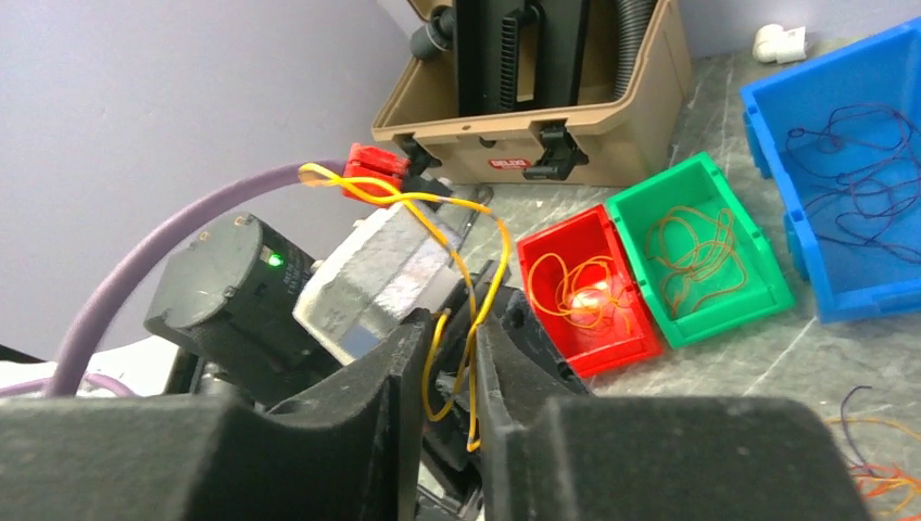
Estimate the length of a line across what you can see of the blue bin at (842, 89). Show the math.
Actual span ≈ 25.8 cm
Edges: (830, 53), (830, 321)
Span in the image = 321 - 53 = 268 px
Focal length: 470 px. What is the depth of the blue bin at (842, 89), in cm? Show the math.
Distance from the camera = focal length * actual span / span in the image = 470 * 25.8 / 268 = 45.2 cm
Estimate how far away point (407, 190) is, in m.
0.162
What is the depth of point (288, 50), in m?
0.784
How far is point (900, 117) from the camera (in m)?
0.474
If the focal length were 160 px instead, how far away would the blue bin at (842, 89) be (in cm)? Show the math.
Distance from the camera = focal length * actual span / span in the image = 160 * 25.8 / 268 = 15.4 cm
